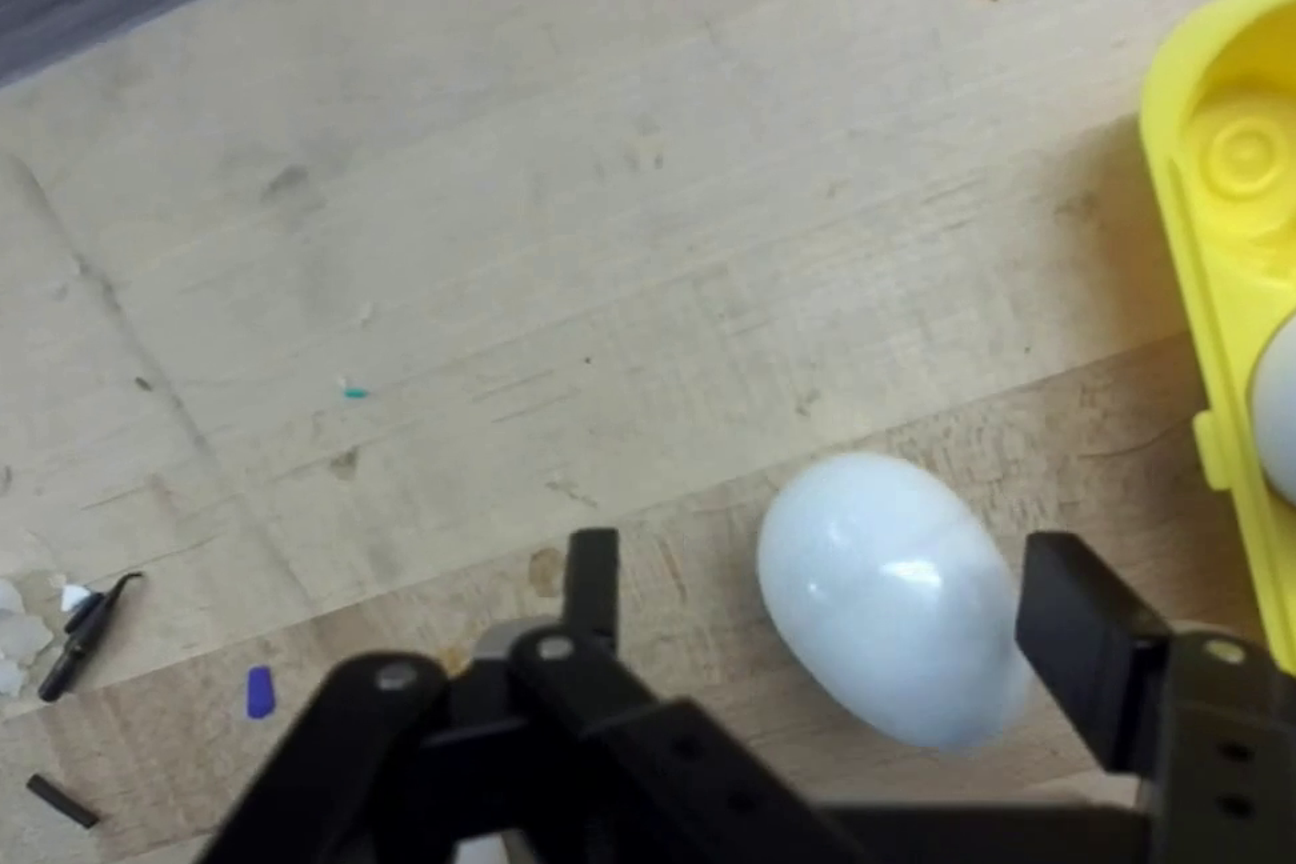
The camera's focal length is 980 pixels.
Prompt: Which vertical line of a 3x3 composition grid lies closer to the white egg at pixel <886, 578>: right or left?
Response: Right

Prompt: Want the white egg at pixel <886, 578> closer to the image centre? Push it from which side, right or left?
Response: Right

